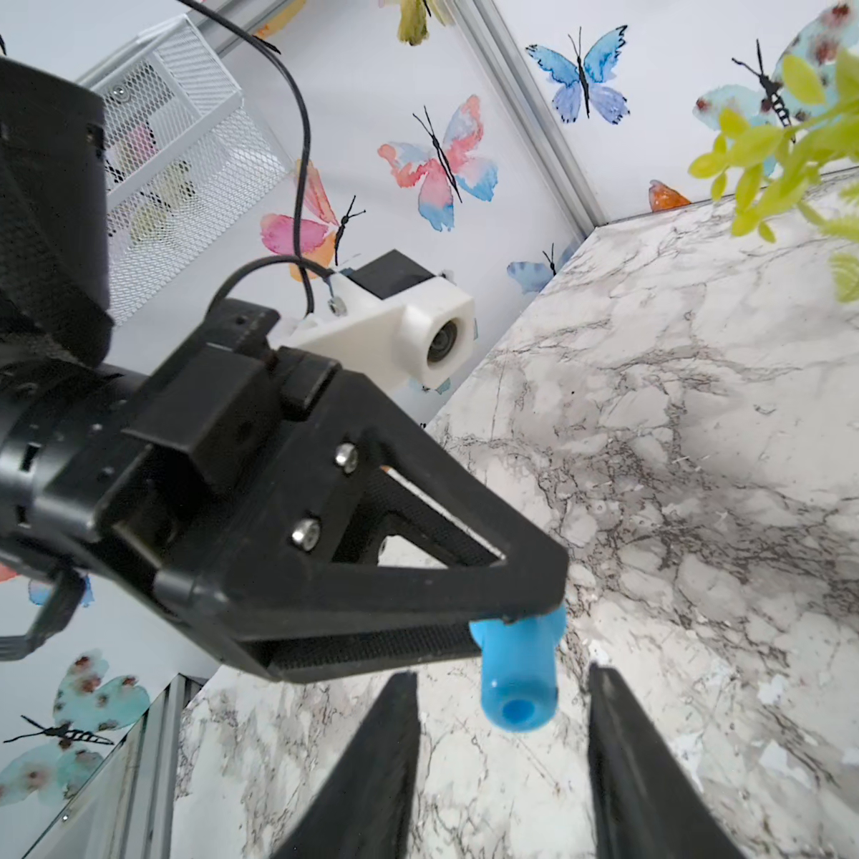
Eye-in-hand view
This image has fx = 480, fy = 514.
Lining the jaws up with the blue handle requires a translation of 0.2 in right and 0.1 in up.
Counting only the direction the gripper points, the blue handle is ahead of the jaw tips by 0.4 in.
